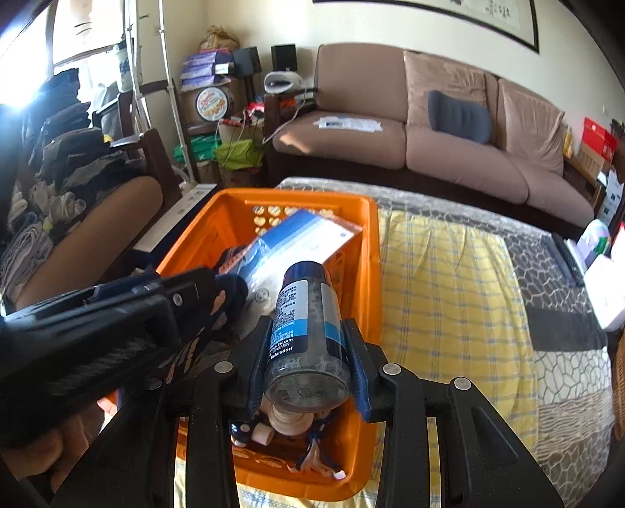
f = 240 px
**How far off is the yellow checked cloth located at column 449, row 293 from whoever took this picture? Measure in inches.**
Roughly 12.6 inches

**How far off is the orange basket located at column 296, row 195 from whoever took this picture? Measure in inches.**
Roughly 13.2 inches

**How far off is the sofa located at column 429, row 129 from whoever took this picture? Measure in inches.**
Roughly 39.4 inches

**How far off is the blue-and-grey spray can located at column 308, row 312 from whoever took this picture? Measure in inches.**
Roughly 4.1 inches

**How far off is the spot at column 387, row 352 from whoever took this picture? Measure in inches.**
Roughly 10.4 inches

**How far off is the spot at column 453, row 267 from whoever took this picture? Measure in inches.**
Roughly 14.0 inches

